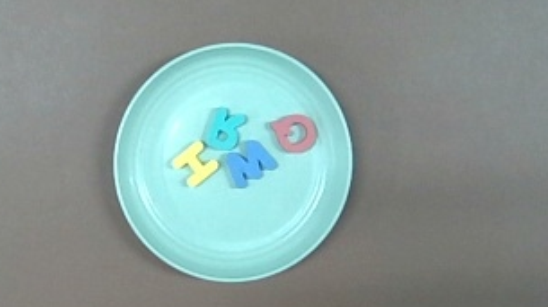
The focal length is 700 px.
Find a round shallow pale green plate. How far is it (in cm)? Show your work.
Location: (243, 218)
Edges: (114, 162), (351, 162)
Size in the image = 351 − 114 = 237 px
Real size ≈ 19.8 cm
Distance from the camera = focal length × real size / size in the image = 700 × 19.8 / 237 = 58.5 cm
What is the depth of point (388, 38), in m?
0.585
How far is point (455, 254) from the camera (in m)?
0.621
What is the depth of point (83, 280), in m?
0.629
